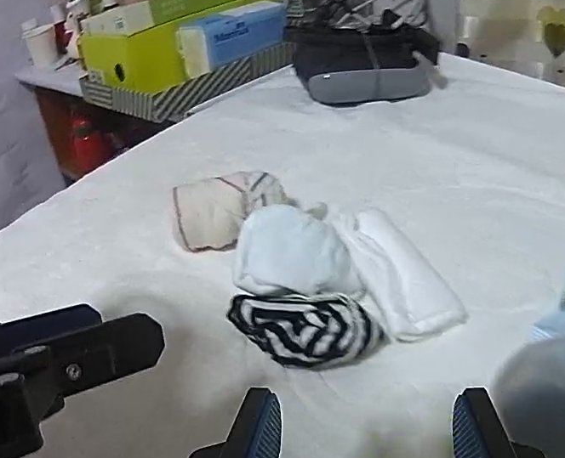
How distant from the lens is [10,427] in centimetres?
10.6

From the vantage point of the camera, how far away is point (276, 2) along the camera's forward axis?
2.225 ft

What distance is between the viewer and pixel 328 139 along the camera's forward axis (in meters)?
0.477

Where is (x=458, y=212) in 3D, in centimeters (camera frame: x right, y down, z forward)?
(12.5, -1.3, 35.9)

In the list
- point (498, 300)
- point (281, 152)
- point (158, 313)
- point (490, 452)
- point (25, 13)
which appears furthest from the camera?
point (25, 13)

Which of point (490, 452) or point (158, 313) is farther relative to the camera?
point (158, 313)

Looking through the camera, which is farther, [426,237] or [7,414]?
[426,237]

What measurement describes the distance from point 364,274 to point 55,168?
114.1 centimetres

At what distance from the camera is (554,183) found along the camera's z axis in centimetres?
37.3

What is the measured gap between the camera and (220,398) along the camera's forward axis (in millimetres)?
261

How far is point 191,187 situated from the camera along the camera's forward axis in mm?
354

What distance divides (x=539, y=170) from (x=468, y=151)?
0.065m

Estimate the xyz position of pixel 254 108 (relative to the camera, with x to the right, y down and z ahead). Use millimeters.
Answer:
(-32, -132, 564)

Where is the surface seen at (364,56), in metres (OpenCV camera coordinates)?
(0.080, -0.179, 0.517)

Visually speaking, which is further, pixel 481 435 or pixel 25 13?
pixel 25 13

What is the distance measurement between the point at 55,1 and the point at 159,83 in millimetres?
638

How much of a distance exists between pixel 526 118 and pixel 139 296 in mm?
391

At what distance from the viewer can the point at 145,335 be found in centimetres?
17.3

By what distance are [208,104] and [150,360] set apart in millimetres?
507

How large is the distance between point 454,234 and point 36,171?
113.4cm

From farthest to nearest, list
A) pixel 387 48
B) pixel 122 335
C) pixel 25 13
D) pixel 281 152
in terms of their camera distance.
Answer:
1. pixel 25 13
2. pixel 387 48
3. pixel 281 152
4. pixel 122 335

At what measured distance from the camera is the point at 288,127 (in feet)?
1.676

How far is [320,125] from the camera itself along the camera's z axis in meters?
0.505
